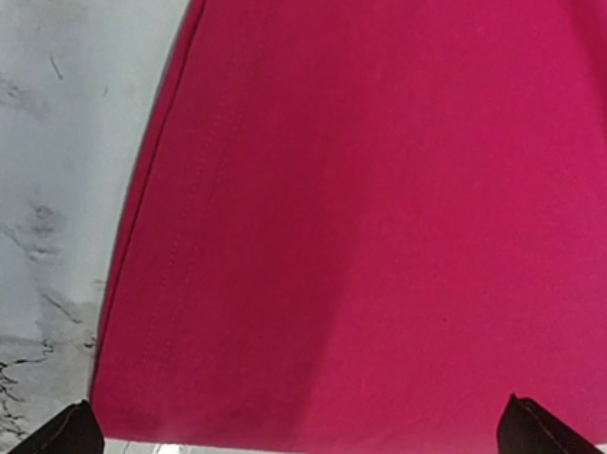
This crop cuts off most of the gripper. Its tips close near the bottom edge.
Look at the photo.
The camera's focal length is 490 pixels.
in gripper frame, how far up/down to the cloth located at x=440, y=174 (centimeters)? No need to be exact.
up 2 cm

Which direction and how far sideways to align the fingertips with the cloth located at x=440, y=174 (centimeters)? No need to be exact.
right 5 cm

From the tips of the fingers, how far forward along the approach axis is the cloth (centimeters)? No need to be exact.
9 cm

